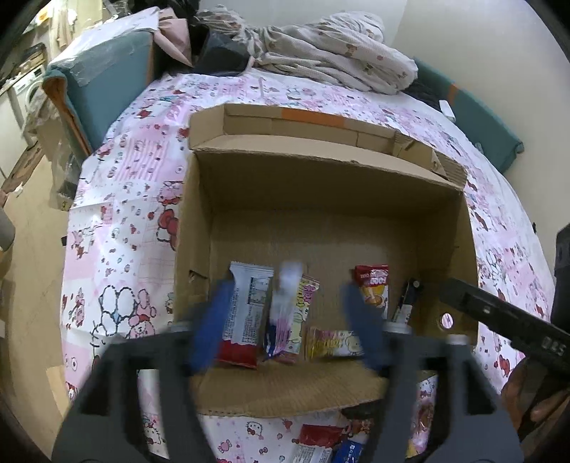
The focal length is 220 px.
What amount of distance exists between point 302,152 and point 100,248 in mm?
286

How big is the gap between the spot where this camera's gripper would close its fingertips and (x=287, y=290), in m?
0.089

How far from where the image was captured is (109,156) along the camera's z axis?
0.291 m

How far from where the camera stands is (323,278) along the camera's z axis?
0.235 metres

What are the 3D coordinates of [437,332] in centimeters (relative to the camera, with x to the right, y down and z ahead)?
(19.4, 13.3, 20.9)

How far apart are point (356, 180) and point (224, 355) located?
0.207 m

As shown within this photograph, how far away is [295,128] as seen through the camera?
0.307m

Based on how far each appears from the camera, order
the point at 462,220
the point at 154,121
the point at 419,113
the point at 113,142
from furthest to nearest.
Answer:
the point at 419,113 → the point at 154,121 → the point at 113,142 → the point at 462,220

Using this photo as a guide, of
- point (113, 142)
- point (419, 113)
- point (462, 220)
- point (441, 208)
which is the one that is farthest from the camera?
point (419, 113)

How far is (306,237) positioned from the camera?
24.6 centimetres

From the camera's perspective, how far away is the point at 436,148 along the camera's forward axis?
0.540 m

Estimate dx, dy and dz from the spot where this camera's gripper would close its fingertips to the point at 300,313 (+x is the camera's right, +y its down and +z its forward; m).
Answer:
(0.014, 0.052, 0.080)

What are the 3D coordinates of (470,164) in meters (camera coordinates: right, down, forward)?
(0.673, -0.235, 0.568)

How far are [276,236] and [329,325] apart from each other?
11.4 cm

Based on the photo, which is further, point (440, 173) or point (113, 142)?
point (113, 142)

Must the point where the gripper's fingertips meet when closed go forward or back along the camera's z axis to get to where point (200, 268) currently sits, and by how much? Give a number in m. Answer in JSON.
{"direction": "forward", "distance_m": 0.046}

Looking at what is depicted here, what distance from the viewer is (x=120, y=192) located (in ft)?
0.881

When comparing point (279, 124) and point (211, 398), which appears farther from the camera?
point (279, 124)

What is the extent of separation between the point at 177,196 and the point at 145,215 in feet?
0.179

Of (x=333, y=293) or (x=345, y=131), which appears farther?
(x=345, y=131)

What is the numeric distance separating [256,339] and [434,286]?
22.5 centimetres

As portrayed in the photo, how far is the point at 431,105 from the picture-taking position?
33.87 inches

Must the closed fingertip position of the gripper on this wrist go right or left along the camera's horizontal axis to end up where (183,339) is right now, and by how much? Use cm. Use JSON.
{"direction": "left", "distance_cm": 3.8}

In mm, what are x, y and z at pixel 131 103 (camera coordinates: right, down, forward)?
(-417, -337, 411)

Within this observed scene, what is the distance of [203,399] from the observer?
0.110 metres

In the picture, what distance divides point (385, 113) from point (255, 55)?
608 millimetres

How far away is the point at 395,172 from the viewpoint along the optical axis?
0.172m
